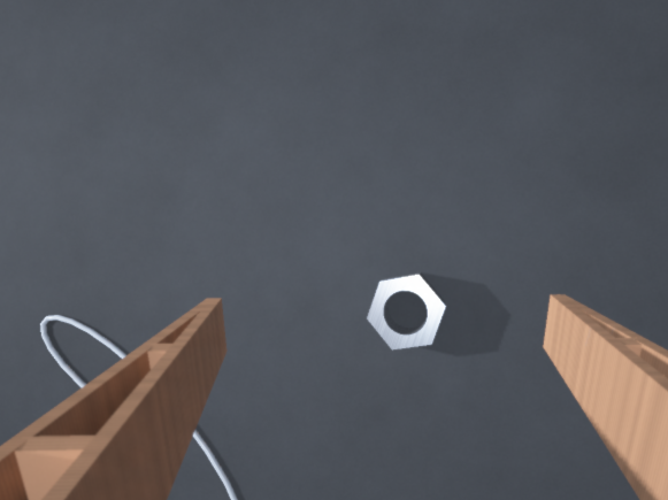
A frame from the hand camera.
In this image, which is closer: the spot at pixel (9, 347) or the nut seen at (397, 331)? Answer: the nut seen at (397, 331)
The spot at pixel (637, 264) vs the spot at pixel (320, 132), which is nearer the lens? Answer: the spot at pixel (637, 264)
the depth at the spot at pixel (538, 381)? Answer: 20.8 cm
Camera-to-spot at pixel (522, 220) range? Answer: 20.8 cm
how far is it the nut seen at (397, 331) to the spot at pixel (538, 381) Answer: 7.1 cm
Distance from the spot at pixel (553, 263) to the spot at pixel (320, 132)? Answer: 13.3 cm
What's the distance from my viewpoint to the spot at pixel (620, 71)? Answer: 19.5 cm
